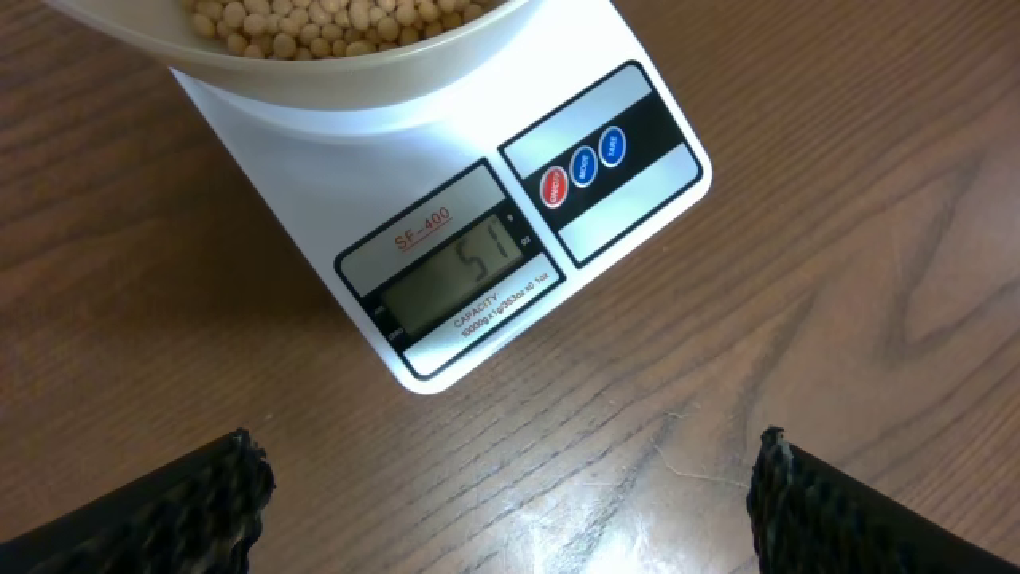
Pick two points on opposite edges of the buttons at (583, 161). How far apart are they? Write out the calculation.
Actual span ≈ 1.6 cm
Opposite edges: (583, 145), (583, 187)
Span in the image = 187 - 145 = 42 px
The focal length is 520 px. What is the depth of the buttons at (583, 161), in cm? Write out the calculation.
Distance from the camera = focal length * actual span / span in the image = 520 * 1.6 / 42 = 19.8 cm
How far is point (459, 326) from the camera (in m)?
0.193
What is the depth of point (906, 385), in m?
0.236
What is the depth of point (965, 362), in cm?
24.1
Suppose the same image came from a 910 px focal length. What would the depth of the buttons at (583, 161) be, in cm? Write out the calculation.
Distance from the camera = focal length * actual span / span in the image = 910 * 1.6 / 42 = 34.7 cm
